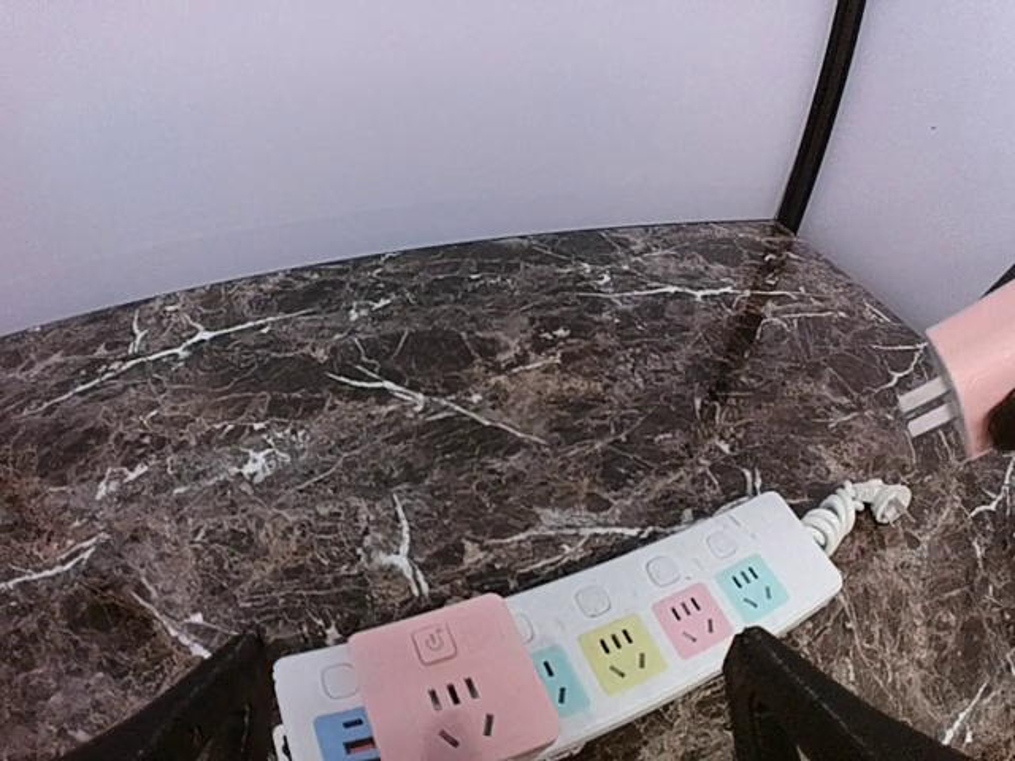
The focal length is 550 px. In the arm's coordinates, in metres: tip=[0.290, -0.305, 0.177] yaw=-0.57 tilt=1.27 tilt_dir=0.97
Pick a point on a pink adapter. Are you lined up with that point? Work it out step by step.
Pink adapter: pixel (452, 690)
Where the gripper would land if it went straight down: (483, 745)
Gap right in the picture ≈ -0.010 m
Gap up in the picture ≈ 0.019 m
Picture right, in the arm's axes = (cos(yaw), sin(yaw)) = (cos(-0.57), sin(-0.57)) = (0.842, -0.540)
Picture up, in the arm's axes = (-sin(yaw), cos(yaw)) = (0.540, 0.842)
Move = gap right · picture right + gap up · picture up = -0.010 · (0.842, -0.540) + 0.019 · (0.540, 0.842) = (0.002, 0.021) m
Target = tip + move = (0.290, -0.305) + (0.002, 0.021) = (0.292, -0.284) m
Length of the move = √(0.002² + 0.021²) = 0.021 m
Lined up (within 0.02 m)? 0.021 ≥ 0.02, so no
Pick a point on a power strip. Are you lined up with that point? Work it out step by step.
Power strip: pixel (622, 634)
Where the gripper would land if it went straight down: (483, 745)
Gap right in the picture ≈ 0.069 m
Gap up in the picture ≈ 0.063 m
Picture right, in the arm's axes = (cos(yaw), sin(yaw)) = (cos(-0.57), sin(-0.57)) = (0.842, -0.540)
Picture up, in the arm's axes = (-sin(yaw), cos(yaw)) = (0.540, 0.842)
Move = gap right · picture right + gap up · picture up = 0.069 · (0.842, -0.540) + 0.063 · (0.540, 0.842) = (0.092, 0.016) m
Target = tip + move = (0.290, -0.305) + (0.092, 0.016) = (0.382, -0.289) m
Length of the move = √(0.092² + 0.016²) = 0.093 m
Lined up (within 0.02 m)? 0.093 ≥ 0.02, so no
